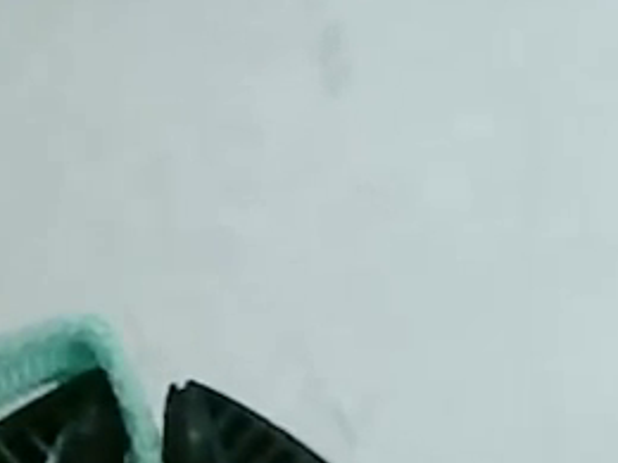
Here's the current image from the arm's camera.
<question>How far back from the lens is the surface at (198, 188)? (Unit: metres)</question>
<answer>The camera is separated from the surface at (198, 188) by 0.347 meters.</answer>
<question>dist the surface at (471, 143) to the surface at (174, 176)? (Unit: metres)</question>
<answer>The surface at (471, 143) and the surface at (174, 176) are 0.099 meters apart.</answer>
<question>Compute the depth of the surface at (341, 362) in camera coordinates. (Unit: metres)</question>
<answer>Measured from the camera, the surface at (341, 362) is 0.333 meters away.</answer>
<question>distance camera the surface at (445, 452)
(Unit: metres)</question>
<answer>The distance from the camera to the surface at (445, 452) is 0.327 meters.</answer>
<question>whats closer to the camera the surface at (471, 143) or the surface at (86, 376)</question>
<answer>Comparing the surface at (471, 143) and the surface at (86, 376), the smaller distance from the camera belongs to the surface at (86, 376).</answer>
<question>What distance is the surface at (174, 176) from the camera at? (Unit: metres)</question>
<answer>From where the picture was taken, the surface at (174, 176) is about 0.348 meters away.</answer>
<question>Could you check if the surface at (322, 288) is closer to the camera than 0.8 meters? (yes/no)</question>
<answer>Yes.</answer>
